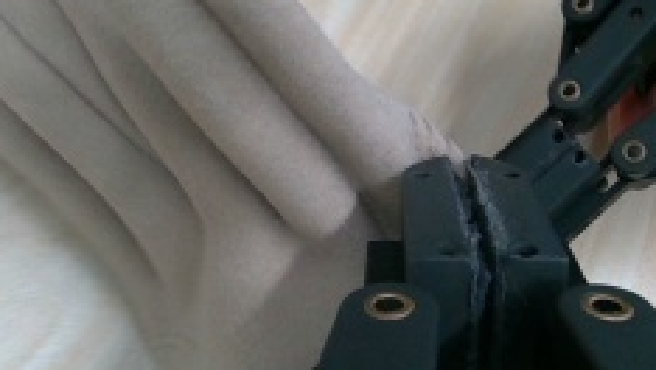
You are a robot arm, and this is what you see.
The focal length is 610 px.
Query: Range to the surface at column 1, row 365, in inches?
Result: 5.3 inches
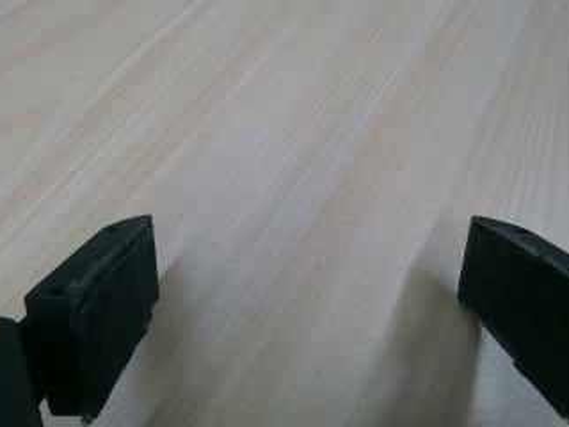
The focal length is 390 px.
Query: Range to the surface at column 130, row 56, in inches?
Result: 5.8 inches
